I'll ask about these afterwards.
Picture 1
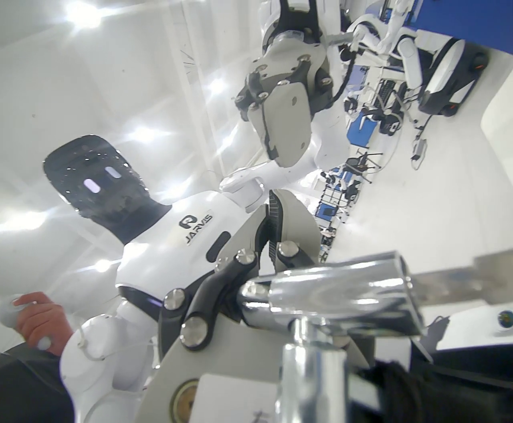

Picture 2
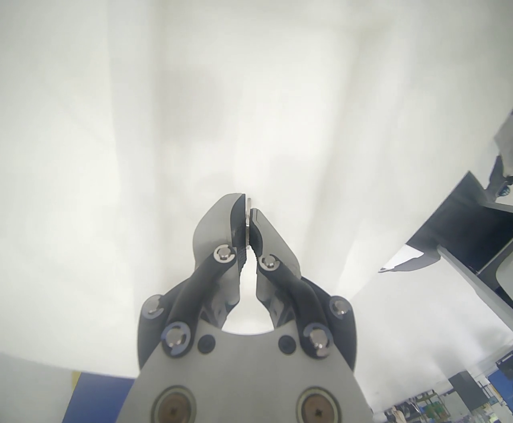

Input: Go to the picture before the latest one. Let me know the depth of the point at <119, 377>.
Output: 0.9 ft
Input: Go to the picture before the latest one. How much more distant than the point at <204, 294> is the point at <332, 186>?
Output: 16.3 ft
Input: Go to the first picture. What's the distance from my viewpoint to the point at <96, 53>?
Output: 7.4 ft
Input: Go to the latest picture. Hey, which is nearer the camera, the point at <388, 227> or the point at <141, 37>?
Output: the point at <141, 37>
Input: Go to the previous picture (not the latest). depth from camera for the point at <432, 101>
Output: 6.1 ft
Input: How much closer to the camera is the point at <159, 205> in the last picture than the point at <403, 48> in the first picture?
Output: 4.7 ft
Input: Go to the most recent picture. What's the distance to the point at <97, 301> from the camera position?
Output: 0.8 ft
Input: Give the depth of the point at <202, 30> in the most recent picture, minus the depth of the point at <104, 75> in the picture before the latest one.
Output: -7.7 ft
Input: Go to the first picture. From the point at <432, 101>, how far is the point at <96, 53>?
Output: 13.3 ft
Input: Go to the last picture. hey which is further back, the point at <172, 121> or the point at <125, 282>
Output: the point at <125, 282>
